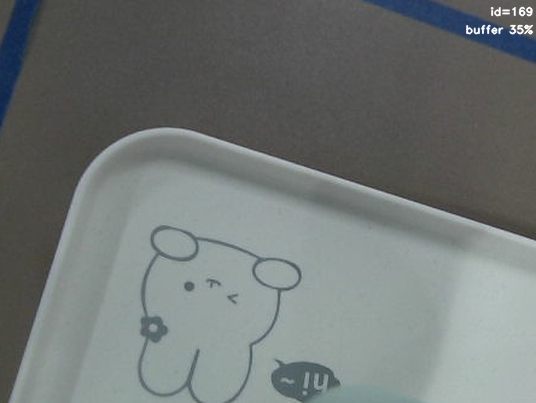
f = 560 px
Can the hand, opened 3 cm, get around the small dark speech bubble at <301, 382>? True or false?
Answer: True.
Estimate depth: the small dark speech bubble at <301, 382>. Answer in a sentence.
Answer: The range from the camera to the small dark speech bubble at <301, 382> is 21.2 cm.
